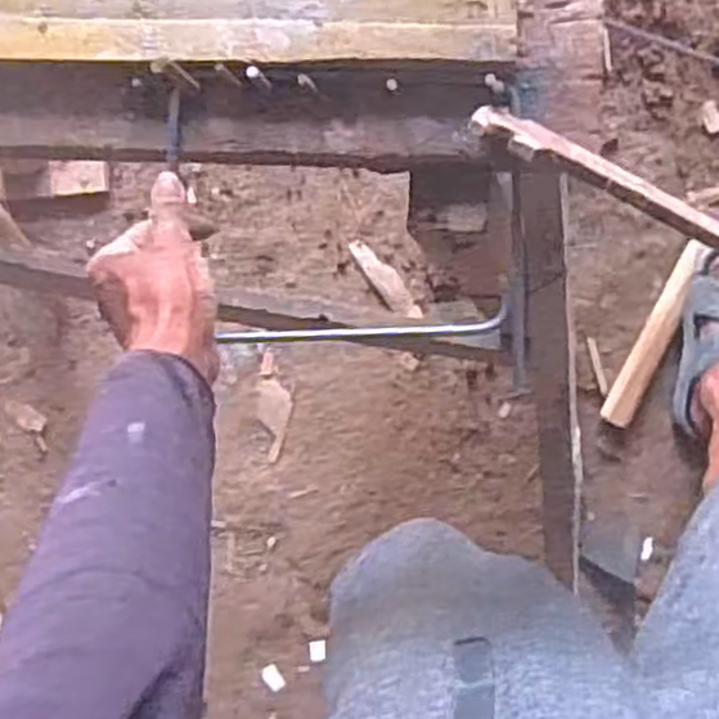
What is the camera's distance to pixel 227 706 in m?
1.49

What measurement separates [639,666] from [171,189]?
1.453 ft

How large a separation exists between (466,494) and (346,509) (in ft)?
0.58

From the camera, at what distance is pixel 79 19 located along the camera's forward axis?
0.60m

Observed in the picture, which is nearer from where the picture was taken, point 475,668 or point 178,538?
point 178,538

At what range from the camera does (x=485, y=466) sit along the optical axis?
1390mm

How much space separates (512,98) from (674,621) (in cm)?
42.6

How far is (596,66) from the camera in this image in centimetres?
56.9

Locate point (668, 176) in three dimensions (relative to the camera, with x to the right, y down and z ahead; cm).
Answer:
(46.2, -27.3, 131.2)

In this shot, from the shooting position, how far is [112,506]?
449 millimetres

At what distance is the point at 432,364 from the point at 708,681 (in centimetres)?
82.3

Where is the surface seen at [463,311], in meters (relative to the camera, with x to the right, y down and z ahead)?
(0.158, -0.073, 1.364)

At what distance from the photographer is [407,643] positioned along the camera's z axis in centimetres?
71.9

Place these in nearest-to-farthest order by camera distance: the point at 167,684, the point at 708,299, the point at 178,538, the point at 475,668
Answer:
1. the point at 167,684
2. the point at 178,538
3. the point at 475,668
4. the point at 708,299

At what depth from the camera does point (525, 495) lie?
138.6 centimetres

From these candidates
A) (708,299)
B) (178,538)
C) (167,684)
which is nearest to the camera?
(167,684)

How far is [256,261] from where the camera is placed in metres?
1.41

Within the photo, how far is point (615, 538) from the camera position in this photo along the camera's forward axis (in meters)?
1.35

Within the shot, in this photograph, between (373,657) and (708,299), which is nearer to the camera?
(373,657)

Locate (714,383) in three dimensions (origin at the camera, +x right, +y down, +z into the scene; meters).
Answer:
(0.502, 0.035, 1.259)

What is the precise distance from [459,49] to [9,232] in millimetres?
846

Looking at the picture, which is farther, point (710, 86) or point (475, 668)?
point (710, 86)

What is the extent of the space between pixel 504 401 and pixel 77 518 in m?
0.99
